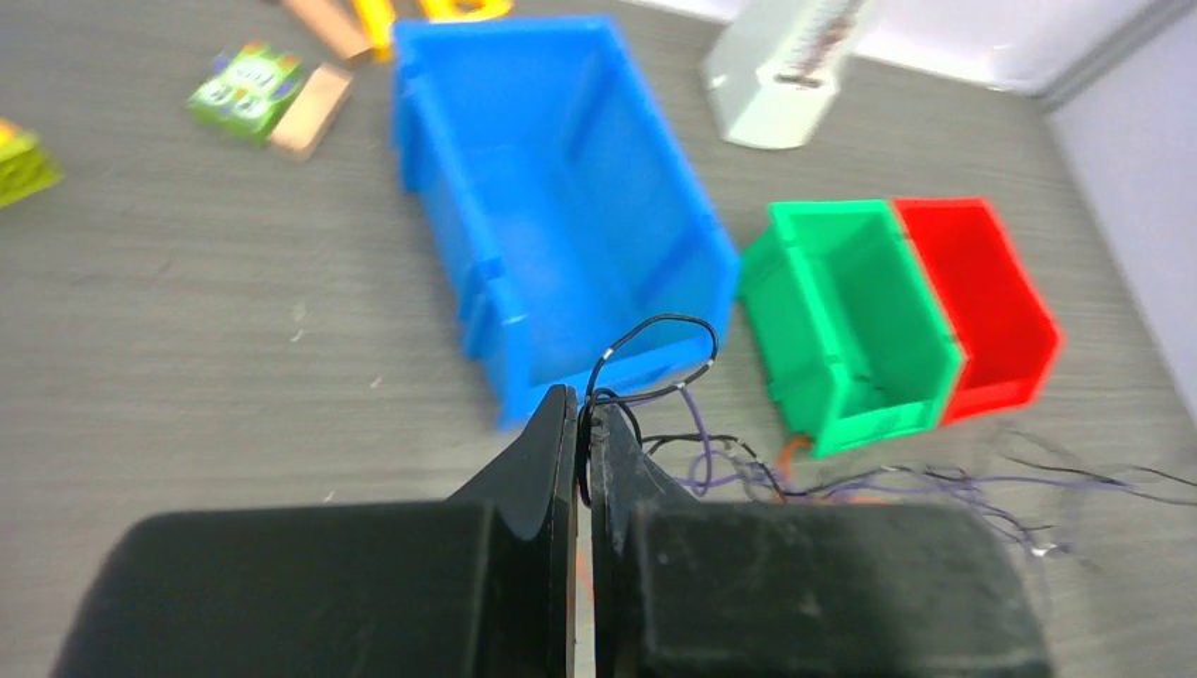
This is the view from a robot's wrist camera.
If the red bin at <1008, 331> were pushed directly toward the centre of the photo, which way would it move in the image, left or right?
A. left
B. right
A.
Which of the green owl block at <239, 102> or the bright green plastic bin at <861, 353> would need the larger backdrop to be photographed in full?
A. the green owl block
B. the bright green plastic bin
B.
